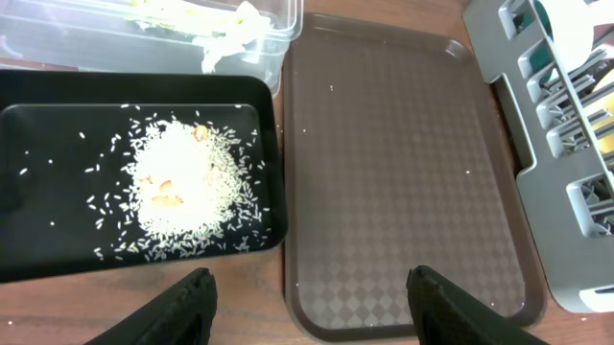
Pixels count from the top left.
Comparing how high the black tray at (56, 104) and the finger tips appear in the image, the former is higher.
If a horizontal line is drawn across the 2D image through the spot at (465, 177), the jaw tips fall below it.
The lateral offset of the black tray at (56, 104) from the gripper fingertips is 10.1 inches left.
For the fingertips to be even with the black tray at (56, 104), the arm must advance 9.4 inches.
